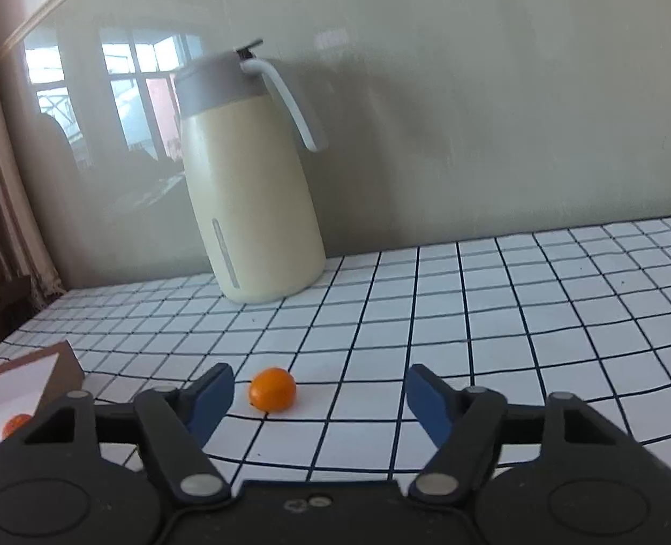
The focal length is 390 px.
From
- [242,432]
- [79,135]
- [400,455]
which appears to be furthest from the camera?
[79,135]

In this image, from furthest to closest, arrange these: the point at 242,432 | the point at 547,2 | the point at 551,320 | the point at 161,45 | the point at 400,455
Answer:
the point at 161,45 > the point at 547,2 > the point at 551,320 > the point at 242,432 > the point at 400,455

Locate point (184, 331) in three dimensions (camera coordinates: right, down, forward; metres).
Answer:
(-0.166, 0.065, 0.415)

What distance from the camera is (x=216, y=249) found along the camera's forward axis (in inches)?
16.52

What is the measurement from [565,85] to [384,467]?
1.487 feet

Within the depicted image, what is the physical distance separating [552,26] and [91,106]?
69.1cm

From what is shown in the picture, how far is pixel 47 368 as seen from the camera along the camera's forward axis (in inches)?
13.28

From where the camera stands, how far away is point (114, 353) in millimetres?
399

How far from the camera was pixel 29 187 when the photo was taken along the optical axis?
0.638m

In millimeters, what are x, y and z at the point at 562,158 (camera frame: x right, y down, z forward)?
(280, -141, 422)

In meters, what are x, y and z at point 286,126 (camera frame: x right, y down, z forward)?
(-0.052, -0.159, 0.410)

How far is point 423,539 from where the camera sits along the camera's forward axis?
4.5 cm

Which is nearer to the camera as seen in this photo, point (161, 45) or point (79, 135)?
point (161, 45)

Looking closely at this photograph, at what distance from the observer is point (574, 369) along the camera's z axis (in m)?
0.230

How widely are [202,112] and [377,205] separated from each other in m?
0.245

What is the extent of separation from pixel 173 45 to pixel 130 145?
17.7cm

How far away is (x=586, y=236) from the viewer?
1.294ft

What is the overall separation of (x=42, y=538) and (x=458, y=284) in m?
0.377

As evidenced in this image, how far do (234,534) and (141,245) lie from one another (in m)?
0.663

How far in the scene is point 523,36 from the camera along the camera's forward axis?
373mm

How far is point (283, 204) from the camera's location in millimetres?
408

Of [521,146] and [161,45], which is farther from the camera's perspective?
[161,45]

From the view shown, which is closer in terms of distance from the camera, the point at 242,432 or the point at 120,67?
the point at 242,432
